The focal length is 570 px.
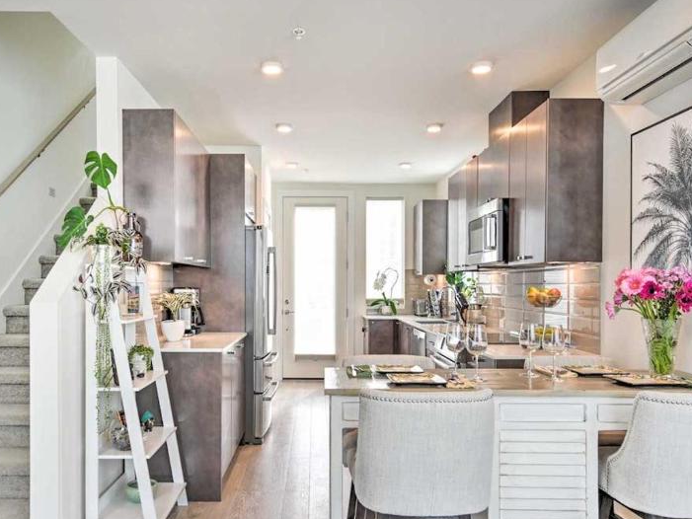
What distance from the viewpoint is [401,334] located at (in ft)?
21.6

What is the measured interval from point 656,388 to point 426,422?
1.00 m

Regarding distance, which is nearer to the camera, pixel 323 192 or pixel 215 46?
pixel 215 46

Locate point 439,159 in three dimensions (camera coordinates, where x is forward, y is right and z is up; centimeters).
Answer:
(622, 99, 106)

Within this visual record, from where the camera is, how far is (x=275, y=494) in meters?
3.43

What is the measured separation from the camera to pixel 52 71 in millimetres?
4559

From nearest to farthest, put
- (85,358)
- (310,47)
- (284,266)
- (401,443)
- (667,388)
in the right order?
(401,443)
(667,388)
(85,358)
(310,47)
(284,266)

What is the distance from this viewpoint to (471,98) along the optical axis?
420cm

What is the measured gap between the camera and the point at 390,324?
687 cm

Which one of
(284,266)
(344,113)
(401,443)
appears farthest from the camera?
(284,266)

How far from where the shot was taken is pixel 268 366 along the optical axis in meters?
4.81

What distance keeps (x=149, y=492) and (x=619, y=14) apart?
329 centimetres

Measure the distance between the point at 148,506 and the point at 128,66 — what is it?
8.35 ft

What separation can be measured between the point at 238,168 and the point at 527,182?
215 centimetres

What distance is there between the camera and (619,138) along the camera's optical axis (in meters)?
3.12

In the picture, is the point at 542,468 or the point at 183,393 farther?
the point at 183,393

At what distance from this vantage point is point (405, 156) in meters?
6.03

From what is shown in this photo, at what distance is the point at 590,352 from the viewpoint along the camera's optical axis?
3.39 metres

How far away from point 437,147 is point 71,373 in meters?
4.11

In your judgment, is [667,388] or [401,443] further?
[667,388]

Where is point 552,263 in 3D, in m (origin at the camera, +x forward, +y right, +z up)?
(3.56, 1.25, -0.03)

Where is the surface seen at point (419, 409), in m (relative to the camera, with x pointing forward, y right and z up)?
(1.79, 0.23, -0.48)

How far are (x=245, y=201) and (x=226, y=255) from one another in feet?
1.45
